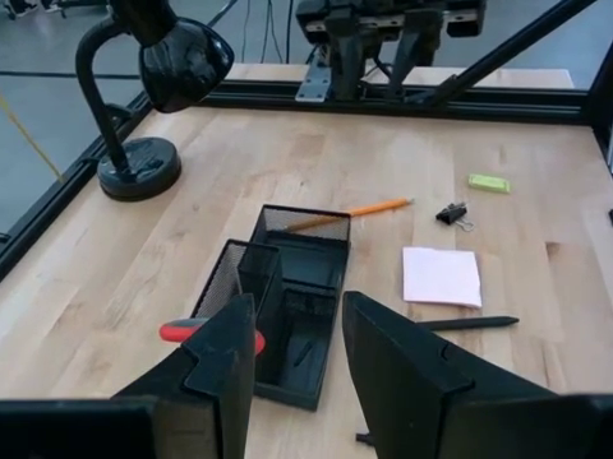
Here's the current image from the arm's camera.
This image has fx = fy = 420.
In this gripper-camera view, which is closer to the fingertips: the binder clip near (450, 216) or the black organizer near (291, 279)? the black organizer
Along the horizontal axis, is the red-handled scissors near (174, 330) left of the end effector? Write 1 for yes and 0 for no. 1
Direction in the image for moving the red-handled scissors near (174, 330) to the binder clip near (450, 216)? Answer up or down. up
